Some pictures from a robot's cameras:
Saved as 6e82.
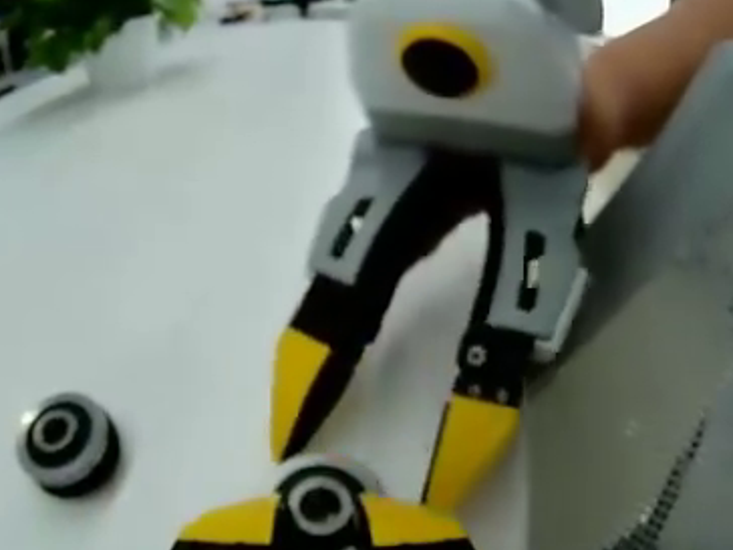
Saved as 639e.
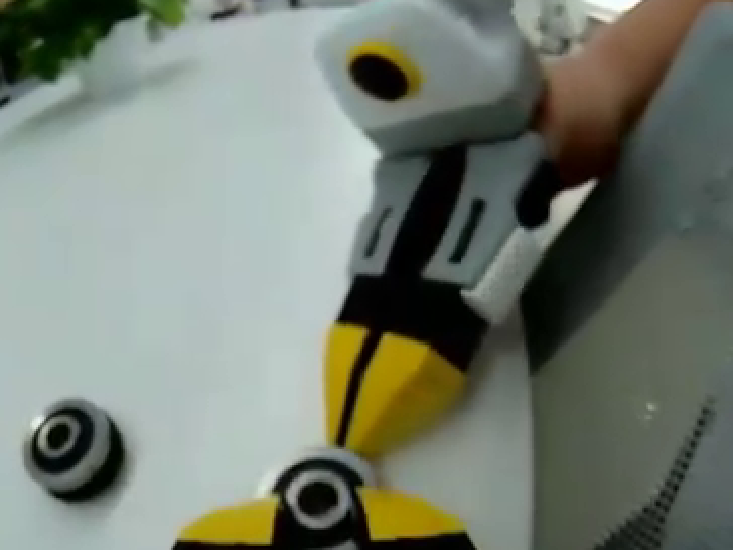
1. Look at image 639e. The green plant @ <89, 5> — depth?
0.469 metres
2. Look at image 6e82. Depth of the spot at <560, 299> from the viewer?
0.123 metres
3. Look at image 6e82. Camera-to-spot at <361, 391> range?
0.176 metres
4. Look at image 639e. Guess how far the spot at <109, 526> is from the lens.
0.118 metres
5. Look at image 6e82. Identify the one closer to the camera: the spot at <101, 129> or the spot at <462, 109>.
the spot at <462, 109>
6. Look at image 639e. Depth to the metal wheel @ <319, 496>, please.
0.125 metres
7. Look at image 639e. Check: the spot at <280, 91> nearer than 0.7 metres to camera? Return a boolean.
true
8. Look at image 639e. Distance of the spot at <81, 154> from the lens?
0.394 metres
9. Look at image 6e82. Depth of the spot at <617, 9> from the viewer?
3.637 metres
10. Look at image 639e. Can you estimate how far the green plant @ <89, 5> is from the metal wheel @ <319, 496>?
0.732 metres
